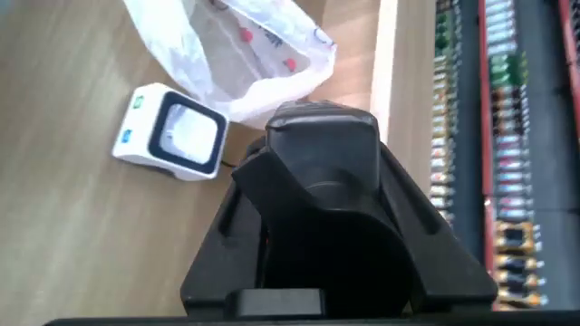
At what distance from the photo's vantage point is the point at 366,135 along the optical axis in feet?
0.290

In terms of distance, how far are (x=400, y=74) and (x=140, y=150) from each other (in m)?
0.344

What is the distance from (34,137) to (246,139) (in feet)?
1.003

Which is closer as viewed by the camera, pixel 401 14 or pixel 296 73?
pixel 401 14

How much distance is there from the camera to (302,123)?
89 millimetres

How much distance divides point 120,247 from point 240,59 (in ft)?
1.168

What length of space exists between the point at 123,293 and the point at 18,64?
0.281m

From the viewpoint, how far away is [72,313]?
12.74 inches

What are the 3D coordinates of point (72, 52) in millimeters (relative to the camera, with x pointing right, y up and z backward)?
(-244, 123, -331)

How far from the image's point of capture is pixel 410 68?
459mm

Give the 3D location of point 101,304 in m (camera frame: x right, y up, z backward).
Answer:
(-0.223, -0.170, -0.349)

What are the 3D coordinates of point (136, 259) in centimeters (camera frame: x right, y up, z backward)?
(-19.9, -12.7, -38.3)

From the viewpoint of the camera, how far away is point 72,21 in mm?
331

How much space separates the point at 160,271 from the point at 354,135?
40.9cm

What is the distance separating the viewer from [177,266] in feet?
1.407

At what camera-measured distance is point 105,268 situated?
13.94 inches

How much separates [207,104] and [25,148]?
0.204 metres

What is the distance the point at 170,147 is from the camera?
1.184 feet

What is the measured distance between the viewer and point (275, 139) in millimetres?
89

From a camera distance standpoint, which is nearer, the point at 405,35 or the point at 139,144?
the point at 139,144

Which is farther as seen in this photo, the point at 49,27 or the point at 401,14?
the point at 401,14

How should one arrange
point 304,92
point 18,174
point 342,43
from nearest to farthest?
point 18,174
point 304,92
point 342,43

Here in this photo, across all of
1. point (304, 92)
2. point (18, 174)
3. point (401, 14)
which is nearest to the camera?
point (18, 174)
